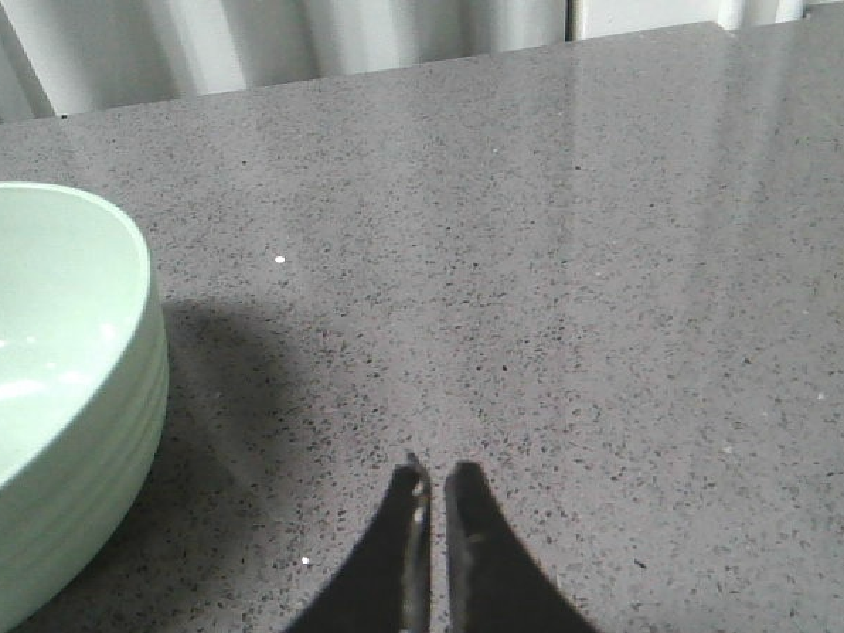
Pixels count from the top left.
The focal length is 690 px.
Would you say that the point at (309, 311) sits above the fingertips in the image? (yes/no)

yes

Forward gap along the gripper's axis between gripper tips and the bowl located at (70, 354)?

about 19.1 centimetres

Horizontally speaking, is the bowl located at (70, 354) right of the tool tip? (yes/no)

no

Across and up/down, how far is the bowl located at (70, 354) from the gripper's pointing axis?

left: 15.8 centimetres, down: 5.1 centimetres

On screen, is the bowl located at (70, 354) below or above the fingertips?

above

